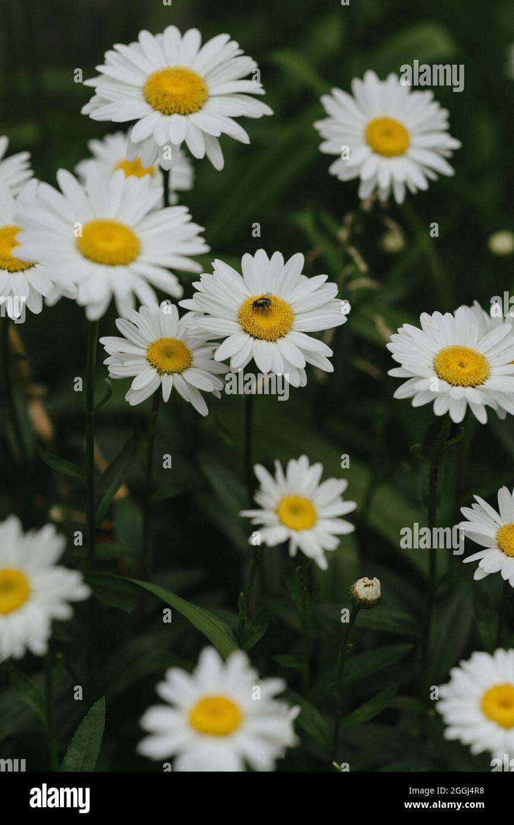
the white daisy flower at [110, 238] grip opening: 0.07 m.
the yellow disc floret at [108, 243] span across: 0.02 m.
estimated 3D distance, the green leaf at [196, 618] to the green stem at [50, 714]: 0.07 m.
